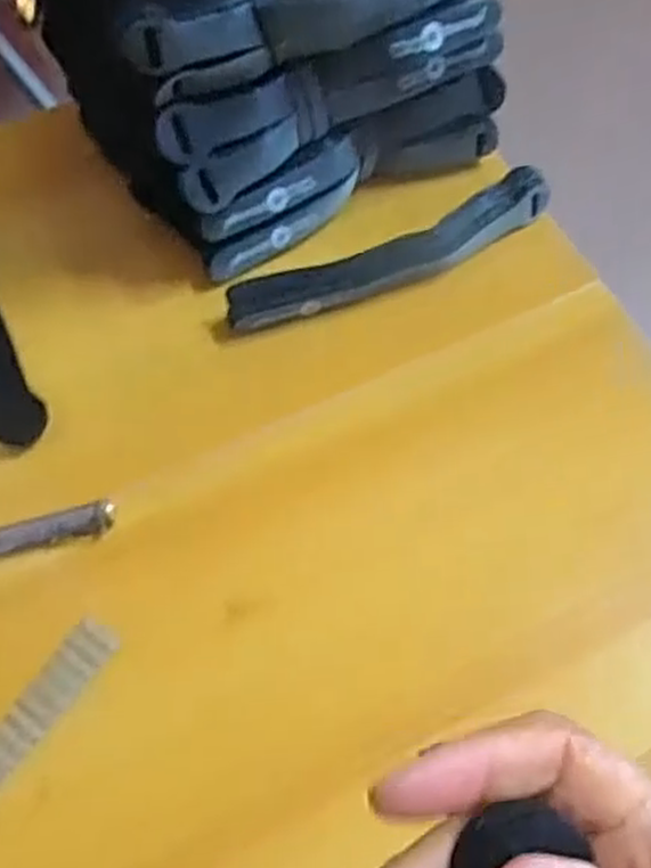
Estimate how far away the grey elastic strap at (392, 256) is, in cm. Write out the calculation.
Endpoints: (226, 324), (548, 191)
Physical size ≈ 19.6 cm
Size in the image = √((548 − 226)² + (324 − 191)²) = 348 px
Focal length ≈ 850 px
Distance = focal length × physical size / size in the image = 850 × 19.6 / 348 = 47.9 cm
